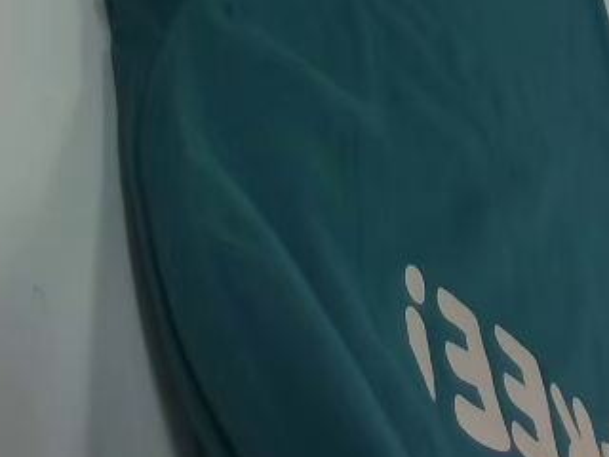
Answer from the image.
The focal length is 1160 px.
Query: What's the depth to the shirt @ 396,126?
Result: The distance from the camera to the shirt @ 396,126 is 43.9 cm.
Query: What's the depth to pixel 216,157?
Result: The distance from the camera to pixel 216,157 is 31.0 cm.
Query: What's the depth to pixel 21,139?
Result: The distance from the camera to pixel 21,139 is 26.1 cm.
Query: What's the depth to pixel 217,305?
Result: The distance from the camera to pixel 217,305 is 27.6 cm.
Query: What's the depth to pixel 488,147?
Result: The distance from the camera to pixel 488,147 is 51.4 cm.
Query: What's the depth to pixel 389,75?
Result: The distance from the camera to pixel 389,75 is 45.5 cm.
